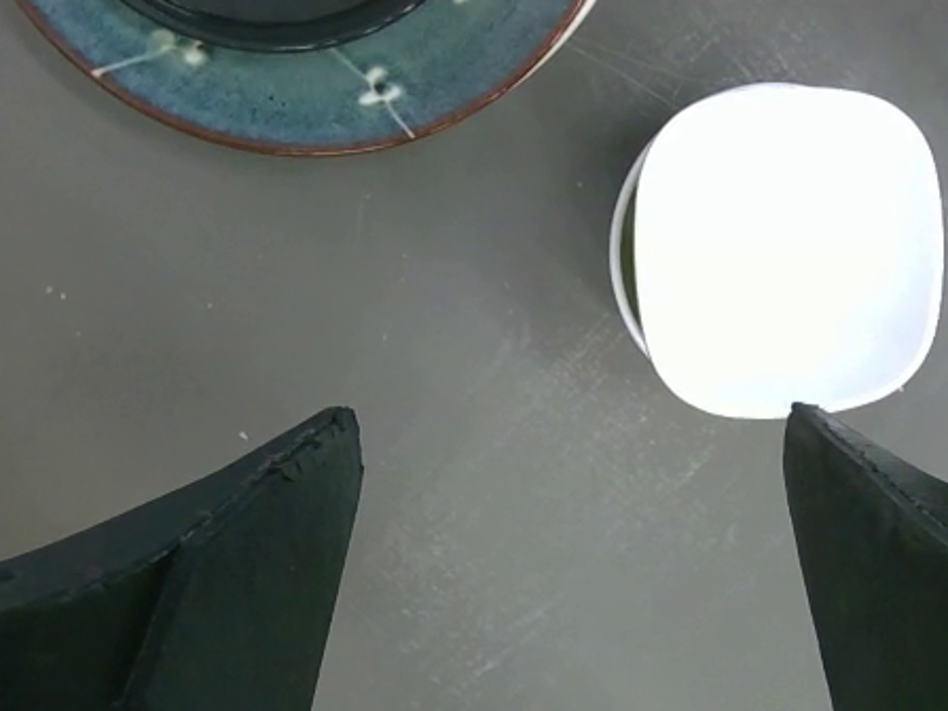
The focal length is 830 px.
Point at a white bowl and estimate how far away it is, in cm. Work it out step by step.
Pixel: (790, 202)
Opposite edges: (777, 85), (777, 417)
Size in the image = 417 - 85 = 332 px
True size: about 10.4 cm
Depth = focal length * true size / size in the image = 830 * 10.4 / 332 = 26.0 cm
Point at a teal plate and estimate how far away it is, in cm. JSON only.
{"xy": [398, 85], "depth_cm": 28.0}
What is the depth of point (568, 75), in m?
0.32
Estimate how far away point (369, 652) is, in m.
0.34
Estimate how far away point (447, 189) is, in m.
0.32
